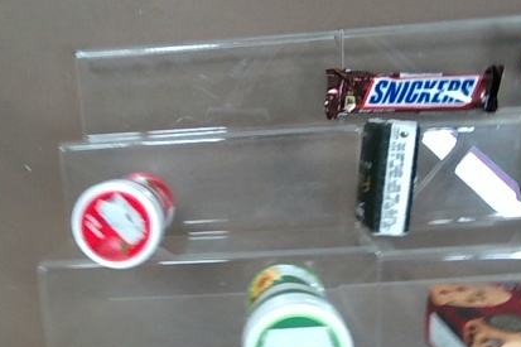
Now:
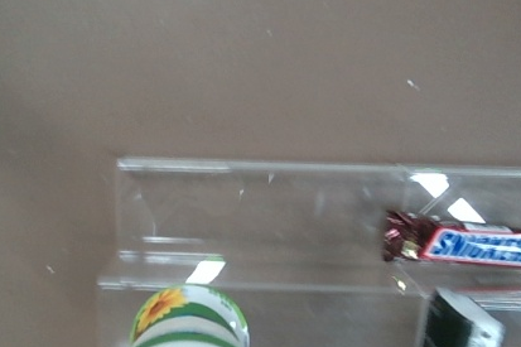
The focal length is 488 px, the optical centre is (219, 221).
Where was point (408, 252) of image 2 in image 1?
[349, 107]
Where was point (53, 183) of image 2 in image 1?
[23, 85]
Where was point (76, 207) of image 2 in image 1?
[46, 106]
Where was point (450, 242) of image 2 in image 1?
[387, 90]
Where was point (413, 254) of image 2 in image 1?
[354, 107]
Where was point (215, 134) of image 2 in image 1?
[165, 23]
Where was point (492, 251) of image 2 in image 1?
[427, 95]
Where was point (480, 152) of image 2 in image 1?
[413, 14]
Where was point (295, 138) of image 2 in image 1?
[239, 19]
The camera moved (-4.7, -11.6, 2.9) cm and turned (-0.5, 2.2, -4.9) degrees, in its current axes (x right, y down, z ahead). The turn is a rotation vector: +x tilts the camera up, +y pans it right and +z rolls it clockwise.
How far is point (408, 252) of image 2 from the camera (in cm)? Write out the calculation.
Match in image 1: (349, 107)
Lens distortion: small
Corrected for the turn = (349, 107) rotated by (0.5, -2.2, 4.9) degrees = (339, 114)
Disparity in y = 114 − 252 = -138 px
Pixels from centre = 114 − 221 = -107 px
Depth = (focal length × move down − pixels from centre × move ahead) / disparity = (488 × (-11.6) − (-107) × 2.9) / (-138) = (-5660.8 − (-310.3)) / (-138) = -5350.5 / (-138) = 38.8 cm
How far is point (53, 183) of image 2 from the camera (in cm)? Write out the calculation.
Match in image 1: (23, 85)
Lens distortion: small
Corrected for the turn = (23, 85) rotated by (0.5, -2.2, 4.9) degrees = (13, 61)
Disparity in y = 61 − 183 = -122 px
Pixels from centre = 61 − 221 = -160 px
Depth = (focal length × move down − pixels from centre × move ahead) / disparity = (488 × (-11.6) − (-160) × 2.9) / (-122) = (-5660.8 − (-464)) / (-122) = -5196.8 / (-122) = 42.6 cm
